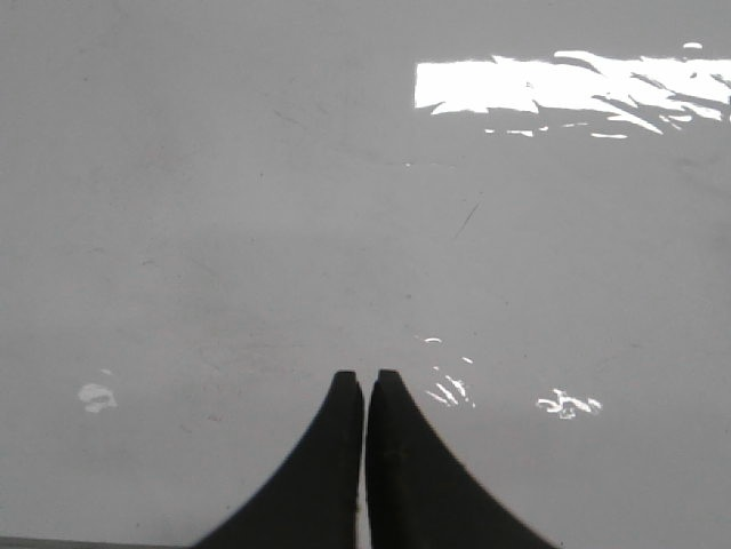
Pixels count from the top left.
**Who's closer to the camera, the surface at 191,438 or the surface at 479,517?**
surface at 479,517

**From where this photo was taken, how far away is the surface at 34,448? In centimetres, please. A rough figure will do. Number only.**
22

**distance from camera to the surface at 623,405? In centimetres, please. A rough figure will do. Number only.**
21

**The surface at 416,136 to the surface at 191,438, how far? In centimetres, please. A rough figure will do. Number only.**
15

